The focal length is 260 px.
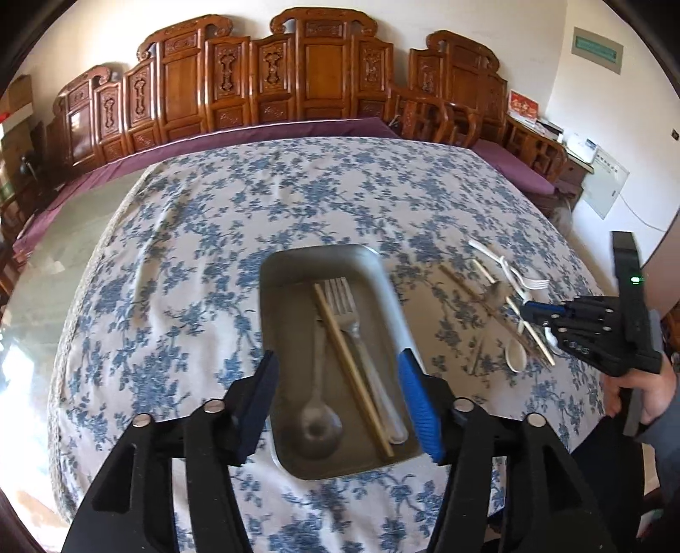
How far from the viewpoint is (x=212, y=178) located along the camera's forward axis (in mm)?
457

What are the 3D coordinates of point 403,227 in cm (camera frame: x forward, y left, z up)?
(38.5, -9.7, 9.5)

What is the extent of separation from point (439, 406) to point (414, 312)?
0.216 meters

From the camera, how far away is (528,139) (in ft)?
3.363

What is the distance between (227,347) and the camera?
9.65 inches

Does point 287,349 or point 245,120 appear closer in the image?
point 287,349

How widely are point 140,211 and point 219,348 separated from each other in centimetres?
37.3

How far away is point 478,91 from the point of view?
3.457ft

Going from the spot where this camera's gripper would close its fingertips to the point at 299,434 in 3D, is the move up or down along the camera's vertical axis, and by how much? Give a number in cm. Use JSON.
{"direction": "down", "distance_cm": 8.9}

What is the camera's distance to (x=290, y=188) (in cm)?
43.4

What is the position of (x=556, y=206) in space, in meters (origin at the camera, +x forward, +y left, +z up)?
(1.240, -1.453, 0.553)

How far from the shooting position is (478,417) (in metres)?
0.071

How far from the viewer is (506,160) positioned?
978 mm

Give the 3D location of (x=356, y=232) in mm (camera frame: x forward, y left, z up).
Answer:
(370, -25, 82)

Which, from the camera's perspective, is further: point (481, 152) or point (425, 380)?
point (481, 152)

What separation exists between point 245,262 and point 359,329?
0.555ft

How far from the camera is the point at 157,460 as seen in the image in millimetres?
53

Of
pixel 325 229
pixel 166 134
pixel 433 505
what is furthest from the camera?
pixel 166 134

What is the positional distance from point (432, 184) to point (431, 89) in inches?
42.34

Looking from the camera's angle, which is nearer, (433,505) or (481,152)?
(433,505)

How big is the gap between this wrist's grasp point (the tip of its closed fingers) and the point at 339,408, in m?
0.113

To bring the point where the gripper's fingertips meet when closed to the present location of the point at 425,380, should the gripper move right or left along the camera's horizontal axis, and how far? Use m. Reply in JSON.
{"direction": "right", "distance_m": 0.034}

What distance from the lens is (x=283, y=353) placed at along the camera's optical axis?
0.808 ft

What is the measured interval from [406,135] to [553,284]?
91.3 cm

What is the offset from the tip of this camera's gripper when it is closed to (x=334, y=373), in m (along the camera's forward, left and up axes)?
(0.107, 0.005, -0.045)

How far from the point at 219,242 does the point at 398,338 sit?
0.270m

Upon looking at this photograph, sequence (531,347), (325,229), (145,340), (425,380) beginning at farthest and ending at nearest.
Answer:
(325,229)
(531,347)
(145,340)
(425,380)
